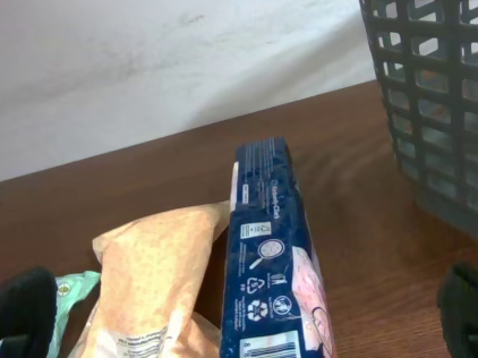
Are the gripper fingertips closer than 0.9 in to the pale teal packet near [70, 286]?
no
